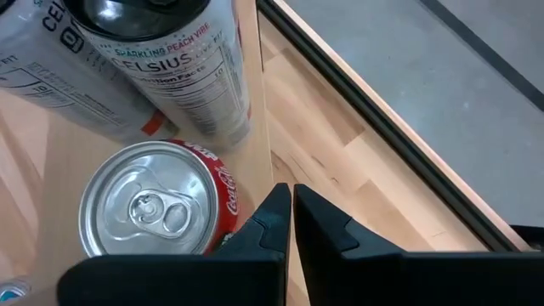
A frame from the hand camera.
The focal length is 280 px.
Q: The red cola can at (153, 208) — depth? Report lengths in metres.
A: 0.106 metres
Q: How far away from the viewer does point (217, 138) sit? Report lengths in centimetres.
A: 19.2 centimetres
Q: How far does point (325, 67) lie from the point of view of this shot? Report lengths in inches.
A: 16.0 inches
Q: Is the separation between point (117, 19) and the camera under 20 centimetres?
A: yes
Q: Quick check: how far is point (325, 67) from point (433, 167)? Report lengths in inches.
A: 8.0 inches
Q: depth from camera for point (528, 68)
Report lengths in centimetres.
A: 132.9 centimetres
